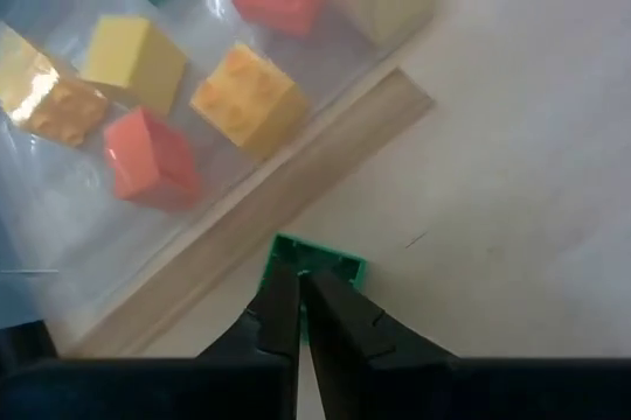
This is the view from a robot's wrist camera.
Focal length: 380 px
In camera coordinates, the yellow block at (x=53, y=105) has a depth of 18 cm.
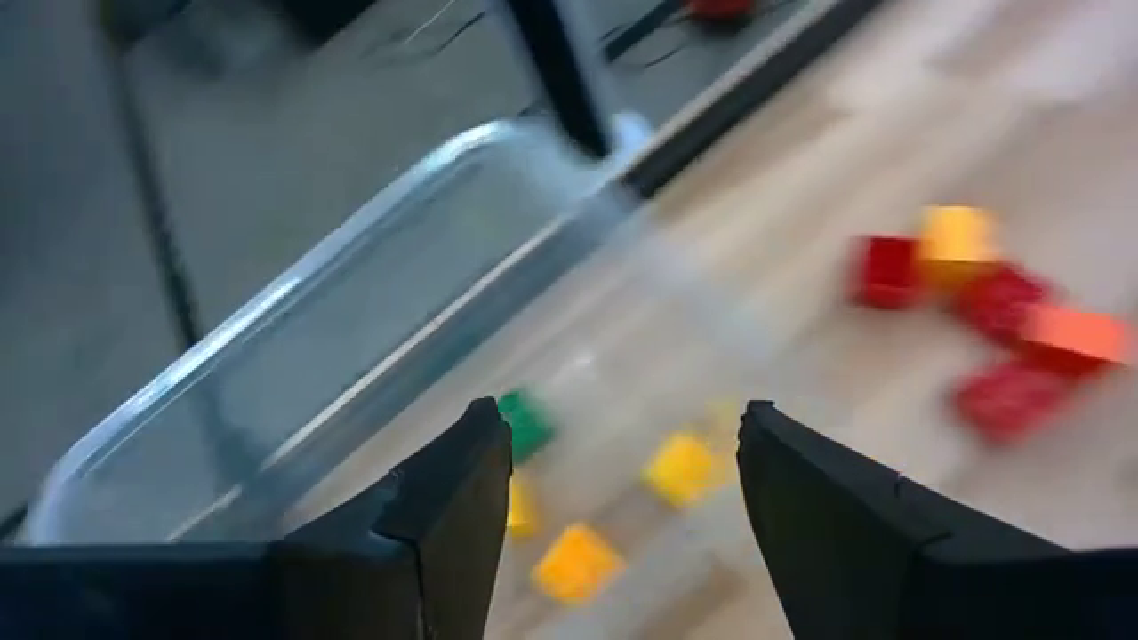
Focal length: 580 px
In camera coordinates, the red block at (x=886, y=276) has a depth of 29 cm.
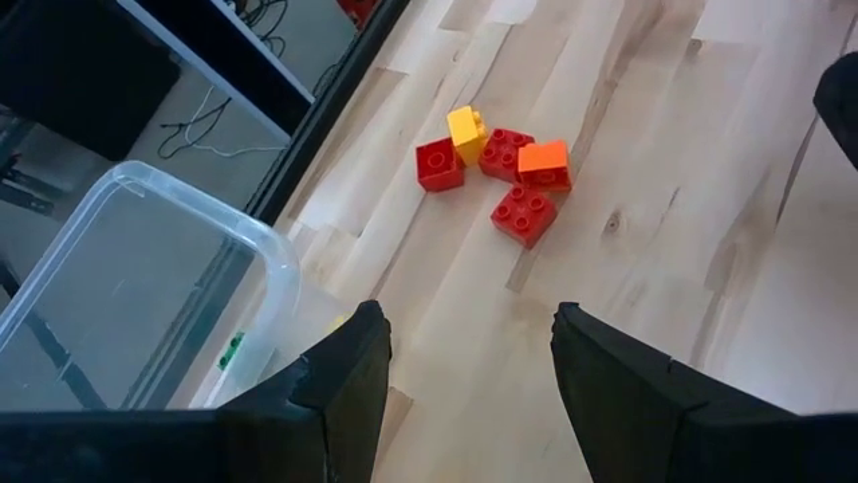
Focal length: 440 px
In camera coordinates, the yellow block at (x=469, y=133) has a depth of 32 cm.
